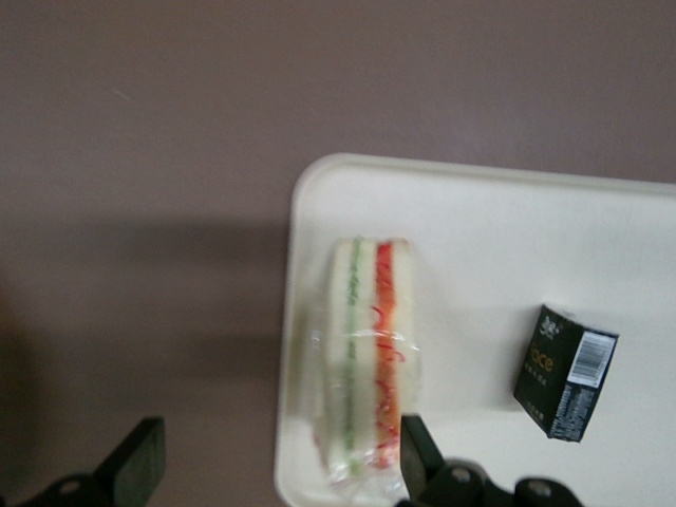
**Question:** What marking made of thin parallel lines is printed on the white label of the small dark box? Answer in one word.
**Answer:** Barcode

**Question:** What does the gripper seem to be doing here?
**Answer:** Picking or placing a wrapped sandwich

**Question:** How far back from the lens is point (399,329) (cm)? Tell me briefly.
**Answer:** Approximately 22.4 centimeters.

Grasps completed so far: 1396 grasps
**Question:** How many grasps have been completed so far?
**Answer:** So far, 1396 grasps have been completed.

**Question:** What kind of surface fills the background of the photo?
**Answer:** The background is a plain, smooth brownish surface.

